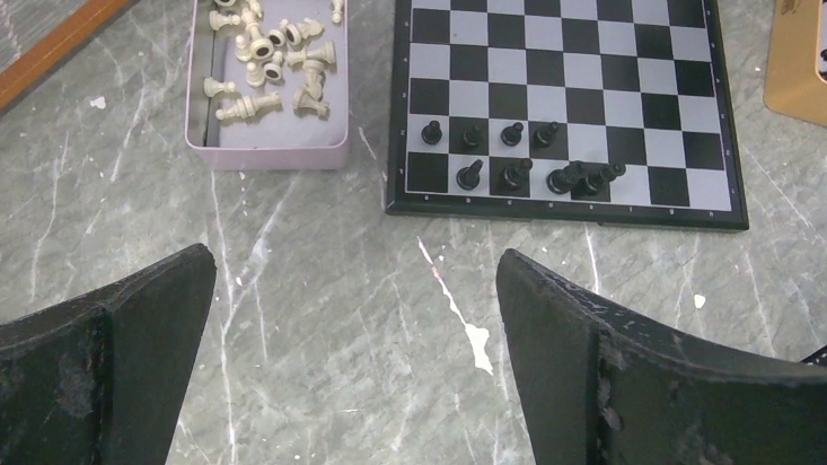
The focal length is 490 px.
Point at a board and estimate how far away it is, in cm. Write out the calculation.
Position in the image: (559, 24)
Opposite edges: (392, 63), (727, 79)
Apparent size = √((727 − 392)² + (79 − 63)²) = 335 px
Actual size ≈ 28.0 cm
Depth = focal length × actual size / apparent size = 490 × 28.0 / 335 = 41.0 cm
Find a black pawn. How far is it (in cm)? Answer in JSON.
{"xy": [468, 176], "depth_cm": 36.2}
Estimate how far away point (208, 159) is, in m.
0.362
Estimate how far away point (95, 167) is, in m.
0.383
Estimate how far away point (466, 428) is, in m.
0.346
